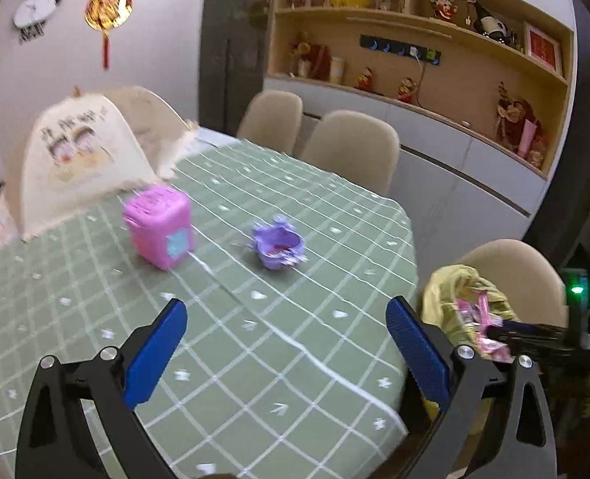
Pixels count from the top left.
Find the depth of the spot at pixel x=298, y=101.
A) 111.1 cm
B) 50.7 cm
A

Which is closest to the camera between the spot at pixel x=208, y=393 and the spot at pixel x=264, y=55?
A) the spot at pixel x=264, y=55
B) the spot at pixel x=208, y=393
B

Quick one: depth of the spot at pixel x=183, y=363?
A) 23.0 cm
B) 13.6 cm
C) 8.0 cm
A

Less than 18 cm from the camera: is that where the spot at pixel x=393, y=358 is?
A) No
B) Yes
A

farther from camera: the spot at pixel x=443, y=343 than the spot at pixel x=127, y=305?
A) No
B) Yes
A

What is the distance between the spot at pixel x=443, y=343 and the spot at pixel x=393, y=358, measured point to point?
A) 5.6 cm
B) 2.8 cm
C) 11.4 cm
D) 23.1 cm
D

